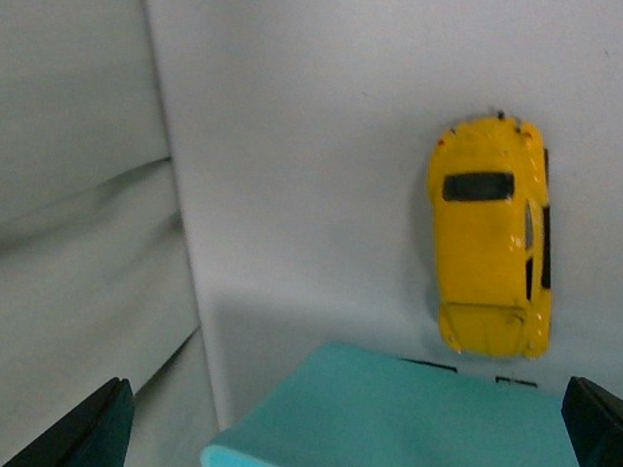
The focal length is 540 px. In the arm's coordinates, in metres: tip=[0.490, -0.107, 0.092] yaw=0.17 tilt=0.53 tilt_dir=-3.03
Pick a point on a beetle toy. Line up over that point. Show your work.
Beetle toy: pixel (490, 238)
Spot straight below the gripper: (486, 189)
Error right in the image ≈ 0.005 m
Error up in the image ≈ -0.017 m
Image right, in the arm's axes = (cos(yaw), sin(yaw)) = (cos(0.17), sin(0.17)) = (0.986, 0.169)
Image up, in the arm's axes = (-sin(yaw), cos(yaw)) = (-0.169, 0.986)
Move = error right × image right + error up × image up = 0.005 × (0.986, 0.169) + (-0.017) × (-0.169, 0.986) = (0.008, -0.016) m
Target = tip + move = (0.490, -0.107) + (0.008, -0.016) = (0.498, -0.123) m
Length of the move = √(0.008² + (-0.016)²) = 0.018 m
Already lined up (within 0.02 m)? 0.018 < 0.02, so yes
